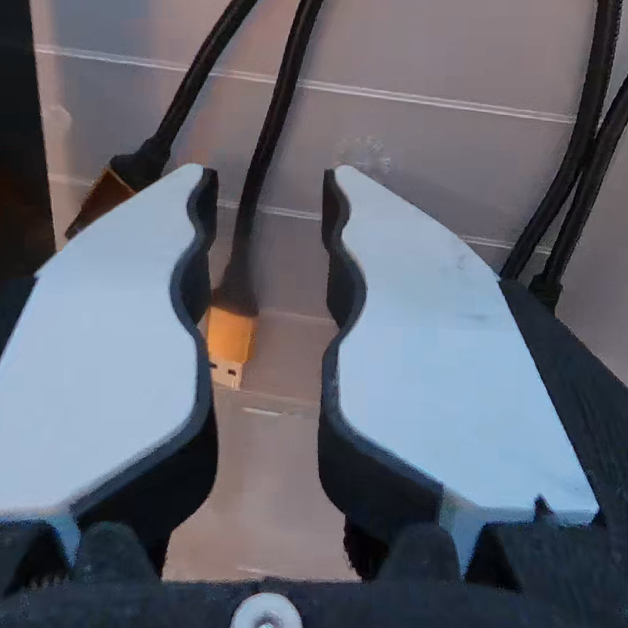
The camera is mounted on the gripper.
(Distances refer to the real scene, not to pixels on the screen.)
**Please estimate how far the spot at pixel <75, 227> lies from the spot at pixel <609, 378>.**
roughly 12.6 centimeters

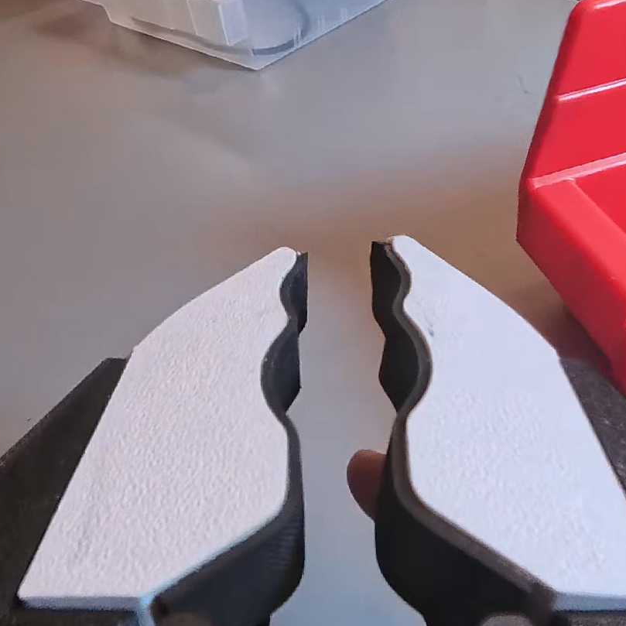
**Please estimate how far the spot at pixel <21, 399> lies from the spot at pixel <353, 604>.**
roughly 14.7 centimeters

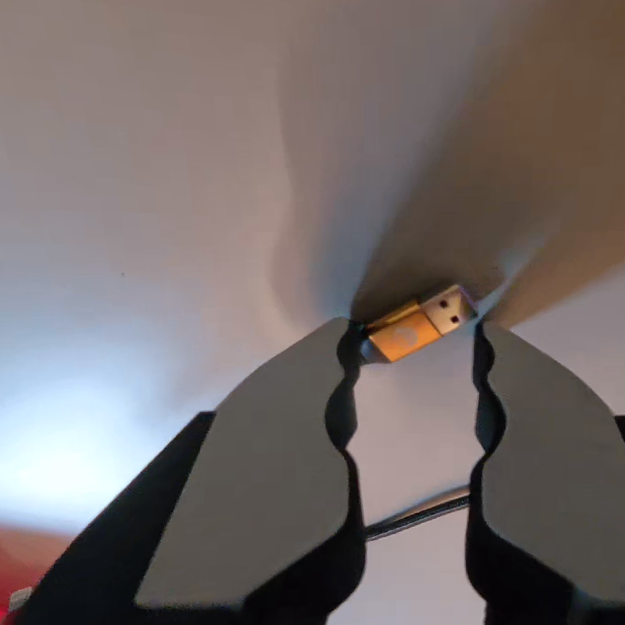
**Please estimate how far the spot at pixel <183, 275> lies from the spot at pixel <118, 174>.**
roughly 2.9 centimeters

